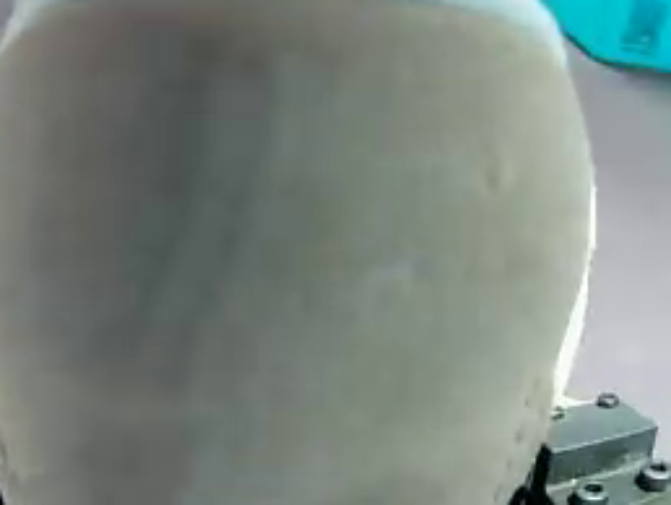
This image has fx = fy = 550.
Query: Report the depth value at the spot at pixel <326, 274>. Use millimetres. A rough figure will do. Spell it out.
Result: Forty-eight millimetres.
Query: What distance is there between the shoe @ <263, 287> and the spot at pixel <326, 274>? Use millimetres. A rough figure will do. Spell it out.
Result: Six millimetres.
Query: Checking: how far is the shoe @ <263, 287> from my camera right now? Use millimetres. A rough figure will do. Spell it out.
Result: Forty-seven millimetres.
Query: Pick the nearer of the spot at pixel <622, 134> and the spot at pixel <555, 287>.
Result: The spot at pixel <555, 287>.
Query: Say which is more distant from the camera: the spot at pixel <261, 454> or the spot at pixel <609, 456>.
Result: The spot at pixel <609, 456>.
